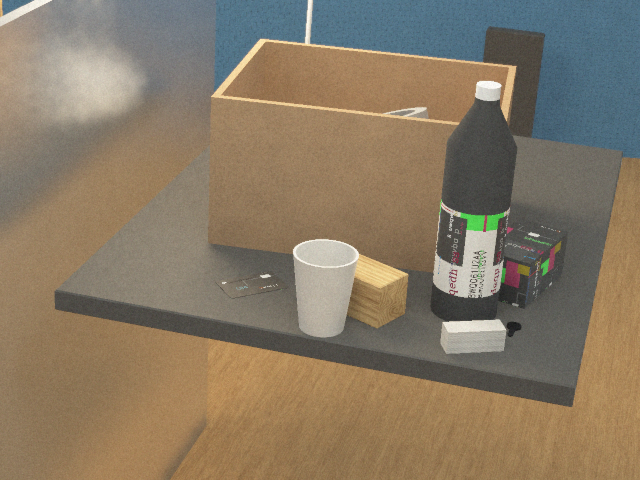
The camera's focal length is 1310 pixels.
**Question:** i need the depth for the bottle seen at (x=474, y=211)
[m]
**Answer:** 1.63

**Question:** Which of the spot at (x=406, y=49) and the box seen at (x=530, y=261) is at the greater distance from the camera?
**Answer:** spot at (x=406, y=49)

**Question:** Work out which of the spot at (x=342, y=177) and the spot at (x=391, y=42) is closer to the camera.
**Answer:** spot at (x=342, y=177)

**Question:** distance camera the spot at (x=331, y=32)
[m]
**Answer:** 4.34

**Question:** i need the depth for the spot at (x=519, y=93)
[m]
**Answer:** 4.07

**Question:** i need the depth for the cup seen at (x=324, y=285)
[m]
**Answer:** 1.61

